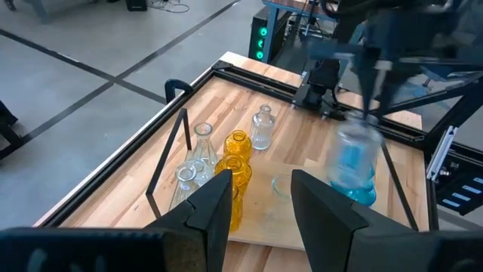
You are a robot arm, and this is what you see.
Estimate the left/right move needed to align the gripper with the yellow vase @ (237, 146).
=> Should be 2 cm to the left.
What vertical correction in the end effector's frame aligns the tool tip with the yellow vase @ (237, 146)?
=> Go 14 cm down.
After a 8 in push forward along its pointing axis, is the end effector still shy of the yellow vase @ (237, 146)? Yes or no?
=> yes
